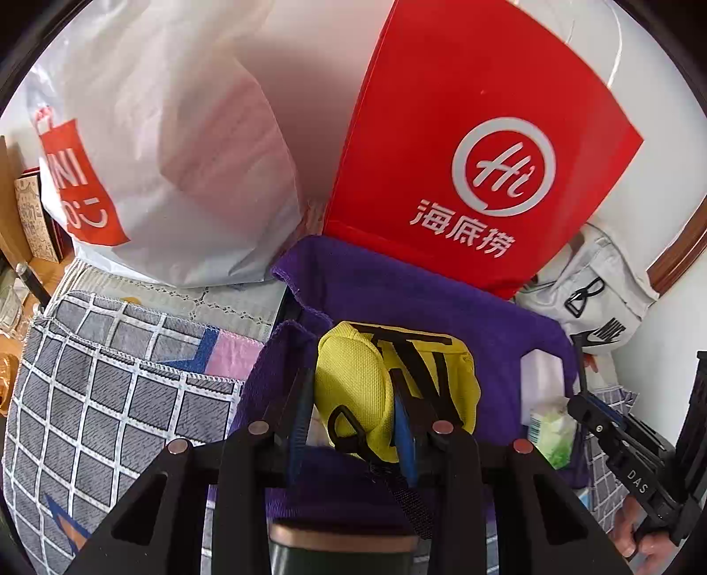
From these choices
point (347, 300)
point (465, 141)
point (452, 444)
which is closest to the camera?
point (452, 444)

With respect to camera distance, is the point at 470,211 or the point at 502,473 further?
the point at 470,211

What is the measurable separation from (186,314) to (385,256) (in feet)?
0.58

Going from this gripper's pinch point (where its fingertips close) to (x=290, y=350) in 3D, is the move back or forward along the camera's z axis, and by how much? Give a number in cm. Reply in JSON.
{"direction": "forward", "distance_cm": 4.4}

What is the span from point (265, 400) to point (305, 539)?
8.2 centimetres

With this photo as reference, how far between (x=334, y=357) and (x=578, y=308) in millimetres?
329

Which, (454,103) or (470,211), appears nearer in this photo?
(454,103)

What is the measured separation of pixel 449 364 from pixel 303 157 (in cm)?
24.2

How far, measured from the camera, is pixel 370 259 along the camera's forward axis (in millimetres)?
233

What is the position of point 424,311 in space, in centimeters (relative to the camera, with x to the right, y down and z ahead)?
(7.2, 0.4, 25.3)

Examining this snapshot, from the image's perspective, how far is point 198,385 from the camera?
16.8 centimetres

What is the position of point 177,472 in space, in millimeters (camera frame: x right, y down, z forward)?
(-46, 44, 52)

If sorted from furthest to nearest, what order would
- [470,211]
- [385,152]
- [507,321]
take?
[507,321]
[470,211]
[385,152]

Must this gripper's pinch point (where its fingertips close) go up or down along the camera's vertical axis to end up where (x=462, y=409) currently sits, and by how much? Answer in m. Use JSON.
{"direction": "down", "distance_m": 0.023}

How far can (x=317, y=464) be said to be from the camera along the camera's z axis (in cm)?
15.3

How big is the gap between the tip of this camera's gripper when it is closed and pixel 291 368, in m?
0.06

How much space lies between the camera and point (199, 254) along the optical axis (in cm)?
16.4

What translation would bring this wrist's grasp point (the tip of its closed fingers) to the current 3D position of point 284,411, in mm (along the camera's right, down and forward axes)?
(-21, 0, -47)

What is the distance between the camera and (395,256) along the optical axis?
0.791 feet

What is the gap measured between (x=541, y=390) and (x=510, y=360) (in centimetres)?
5.3

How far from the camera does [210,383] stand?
0.17m

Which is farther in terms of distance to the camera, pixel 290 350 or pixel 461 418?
pixel 290 350

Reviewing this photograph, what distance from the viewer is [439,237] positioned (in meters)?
0.22

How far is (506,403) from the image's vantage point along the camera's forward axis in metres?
0.23

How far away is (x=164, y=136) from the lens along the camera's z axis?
7.5cm

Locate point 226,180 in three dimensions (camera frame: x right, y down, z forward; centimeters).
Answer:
(-6.8, -7.0, 12.9)

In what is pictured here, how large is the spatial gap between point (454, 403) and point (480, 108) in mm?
180
